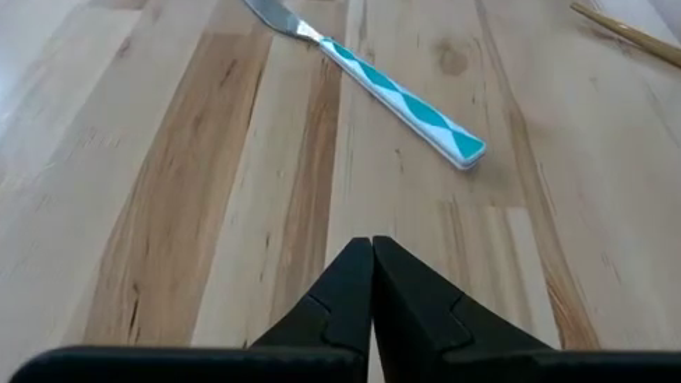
**Tell me how much more distant the light-blue-handled knife @ 394,101 is than pixel 66,309. Give it in centimeters. Roughly is fine.**
7 centimeters.

**From where the camera sits, does pixel 170,341 lie nearer than pixel 275,71? True or false?**
True.

**Which lies at a shorter distance from the camera: pixel 500,245 or pixel 242,118?**
Pixel 500,245.

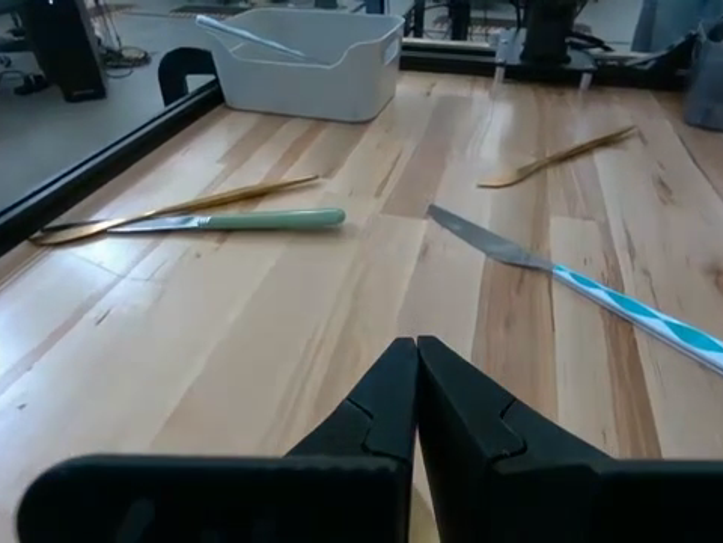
**Tell me how much more distant pixel 396,86 is than the blue-handled knife @ 598,294. Give it in centimeters. Roughly is fine.**
33 centimeters.

**From where the camera sits, does the green-handled knife @ 216,222 lie nearer than pixel 57,80? True or false?**
True.

**Which lies at a shorter distance from the camera: pixel 106,337 or pixel 713,110?**
Pixel 106,337.

